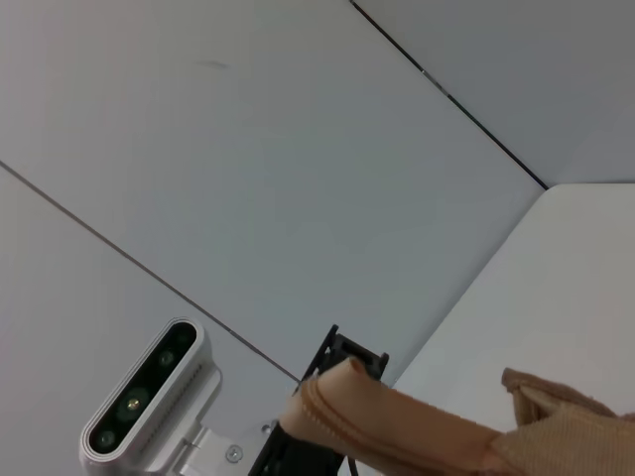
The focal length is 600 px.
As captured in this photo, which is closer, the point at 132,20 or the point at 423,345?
the point at 132,20

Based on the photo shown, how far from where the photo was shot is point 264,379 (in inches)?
29.19

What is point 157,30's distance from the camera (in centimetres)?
67.9

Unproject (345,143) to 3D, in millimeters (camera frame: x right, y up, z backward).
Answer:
(27, 118, -738)

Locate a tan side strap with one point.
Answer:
[396,420]

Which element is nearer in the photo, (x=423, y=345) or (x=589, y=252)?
(x=589, y=252)

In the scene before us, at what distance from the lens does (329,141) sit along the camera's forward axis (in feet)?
2.408

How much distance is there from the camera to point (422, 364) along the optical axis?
0.742 m

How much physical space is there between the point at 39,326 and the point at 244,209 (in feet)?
0.863

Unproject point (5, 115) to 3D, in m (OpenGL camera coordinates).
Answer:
(-0.343, 0.134, -0.653)

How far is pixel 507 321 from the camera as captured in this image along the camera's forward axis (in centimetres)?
65.5

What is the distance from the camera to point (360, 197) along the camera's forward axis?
74.8 cm

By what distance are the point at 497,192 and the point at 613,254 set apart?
220 mm

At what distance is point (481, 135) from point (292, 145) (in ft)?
0.812

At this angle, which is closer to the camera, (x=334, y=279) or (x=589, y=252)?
(x=589, y=252)

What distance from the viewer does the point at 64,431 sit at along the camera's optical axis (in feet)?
2.277

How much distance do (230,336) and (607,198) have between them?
0.457 m

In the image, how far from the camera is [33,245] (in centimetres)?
67.0
